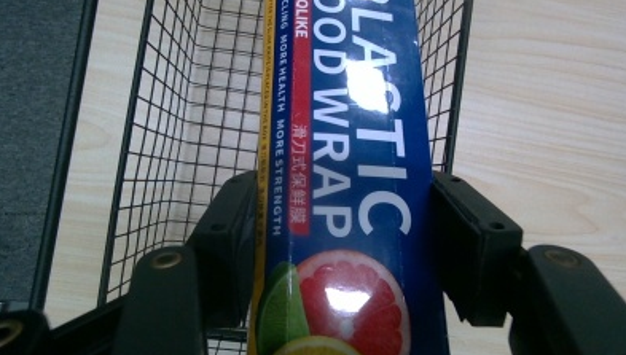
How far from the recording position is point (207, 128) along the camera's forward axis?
22.8 cm

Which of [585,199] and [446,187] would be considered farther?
[585,199]

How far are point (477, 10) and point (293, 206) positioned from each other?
0.806 feet

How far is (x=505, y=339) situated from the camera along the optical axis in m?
0.25

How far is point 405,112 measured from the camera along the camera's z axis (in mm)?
94

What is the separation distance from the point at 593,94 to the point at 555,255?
0.26 meters

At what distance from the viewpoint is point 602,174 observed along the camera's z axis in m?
0.25

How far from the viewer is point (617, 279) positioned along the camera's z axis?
0.25m

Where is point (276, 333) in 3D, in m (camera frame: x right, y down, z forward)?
(-0.008, 0.032, 0.071)

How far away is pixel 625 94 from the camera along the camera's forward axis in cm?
25.6

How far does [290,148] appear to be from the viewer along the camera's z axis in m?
0.08

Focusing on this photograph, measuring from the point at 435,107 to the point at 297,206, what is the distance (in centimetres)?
19.9

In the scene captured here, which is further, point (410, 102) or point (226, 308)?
point (410, 102)

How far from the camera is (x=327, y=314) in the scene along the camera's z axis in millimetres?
71

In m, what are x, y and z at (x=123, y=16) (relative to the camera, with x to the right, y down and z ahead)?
(-0.125, -0.106, 0.223)

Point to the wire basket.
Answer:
[169, 104]

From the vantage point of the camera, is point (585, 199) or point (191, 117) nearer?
point (191, 117)

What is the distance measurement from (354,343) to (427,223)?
0.110 ft
